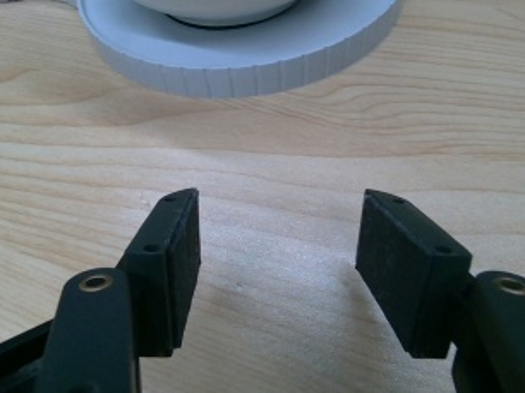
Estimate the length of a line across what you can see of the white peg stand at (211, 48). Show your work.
Physical span ≈ 12.5 cm
Edge pixels: (98, 48), (373, 48)
Span in the image = 373 - 98 = 275 px
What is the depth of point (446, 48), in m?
0.164
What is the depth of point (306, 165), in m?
0.138
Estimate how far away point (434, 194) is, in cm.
12.7
